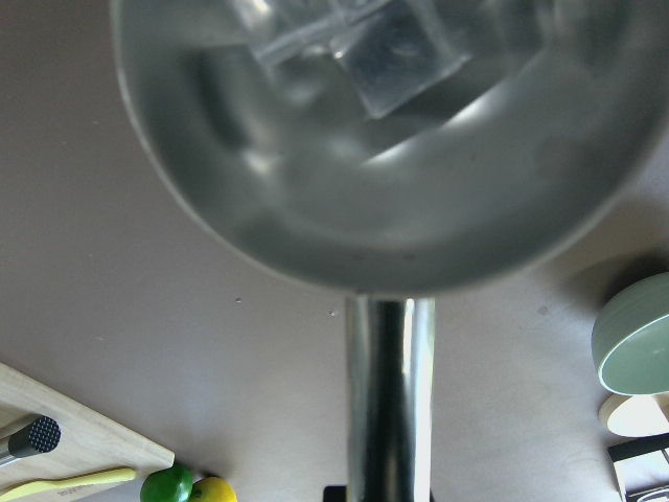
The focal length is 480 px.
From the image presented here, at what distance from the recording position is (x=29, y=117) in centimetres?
26.9

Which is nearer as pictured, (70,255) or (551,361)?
(70,255)

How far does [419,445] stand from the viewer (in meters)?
0.123

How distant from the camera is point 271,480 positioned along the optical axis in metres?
0.627

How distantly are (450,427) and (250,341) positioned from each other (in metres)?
0.282

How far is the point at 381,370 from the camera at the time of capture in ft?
0.411

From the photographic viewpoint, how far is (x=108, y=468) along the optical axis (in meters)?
0.533

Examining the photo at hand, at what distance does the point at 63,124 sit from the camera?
0.899 ft

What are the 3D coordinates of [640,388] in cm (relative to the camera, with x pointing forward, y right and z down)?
(42.8, 27.1, 12.4)

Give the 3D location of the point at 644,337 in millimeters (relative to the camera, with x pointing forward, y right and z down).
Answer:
(426, 273, 78)

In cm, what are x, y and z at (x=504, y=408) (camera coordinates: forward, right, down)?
(54.6, 19.0, 18.0)

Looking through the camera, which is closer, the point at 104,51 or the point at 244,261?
the point at 104,51

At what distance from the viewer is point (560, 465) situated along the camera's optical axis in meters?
0.673

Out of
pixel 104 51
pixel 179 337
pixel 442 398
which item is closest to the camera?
pixel 104 51

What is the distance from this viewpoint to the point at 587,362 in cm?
49.4

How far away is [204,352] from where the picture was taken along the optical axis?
1.414 feet

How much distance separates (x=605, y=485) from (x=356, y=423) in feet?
2.651

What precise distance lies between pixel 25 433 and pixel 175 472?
0.576 ft

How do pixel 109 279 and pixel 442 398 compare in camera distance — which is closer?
pixel 109 279

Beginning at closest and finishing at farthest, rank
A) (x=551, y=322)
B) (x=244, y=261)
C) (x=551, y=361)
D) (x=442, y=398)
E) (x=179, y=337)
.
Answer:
(x=244, y=261) < (x=179, y=337) < (x=551, y=322) < (x=551, y=361) < (x=442, y=398)

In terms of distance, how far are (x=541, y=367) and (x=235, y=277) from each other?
1.076ft

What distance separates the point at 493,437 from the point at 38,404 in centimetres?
49.9

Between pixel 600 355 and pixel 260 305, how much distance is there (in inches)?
10.98
